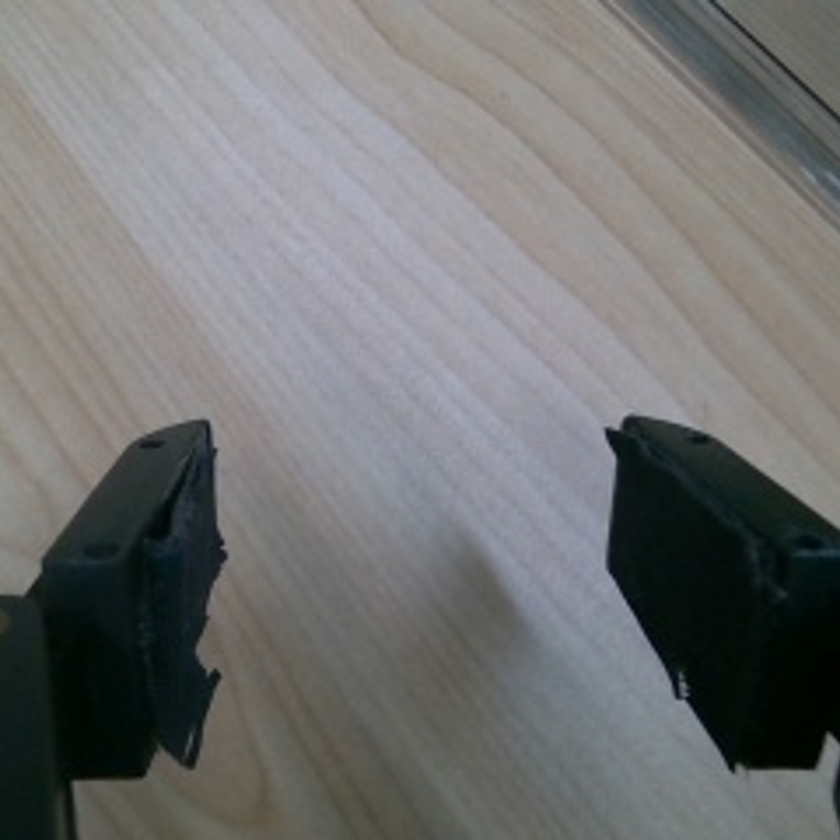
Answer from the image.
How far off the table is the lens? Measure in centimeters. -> About 12.2 centimeters.
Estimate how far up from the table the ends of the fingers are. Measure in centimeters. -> About 1.6 centimeters.
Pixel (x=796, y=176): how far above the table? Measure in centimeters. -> About 0.0 centimeters.
